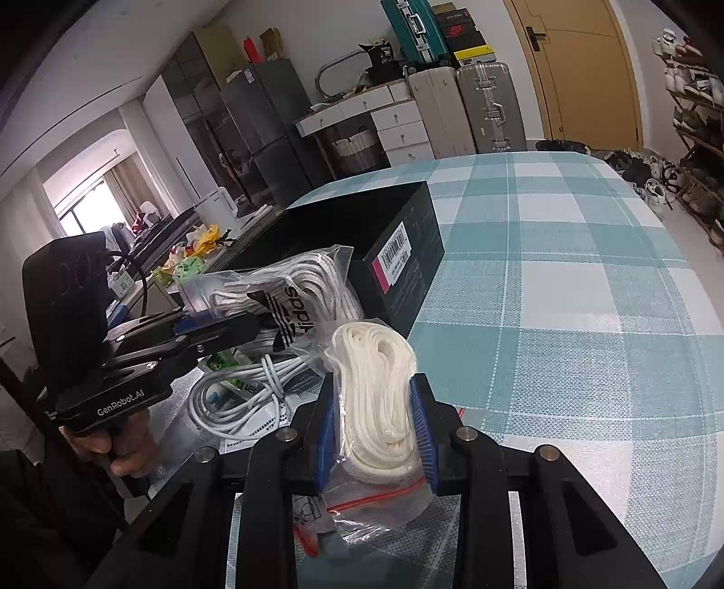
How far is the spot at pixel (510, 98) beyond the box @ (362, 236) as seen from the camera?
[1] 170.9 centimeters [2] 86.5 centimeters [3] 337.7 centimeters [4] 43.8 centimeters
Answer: [2]
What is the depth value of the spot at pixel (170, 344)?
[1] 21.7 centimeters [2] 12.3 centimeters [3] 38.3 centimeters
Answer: [2]
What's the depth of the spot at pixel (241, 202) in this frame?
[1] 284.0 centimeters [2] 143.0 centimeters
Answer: [1]
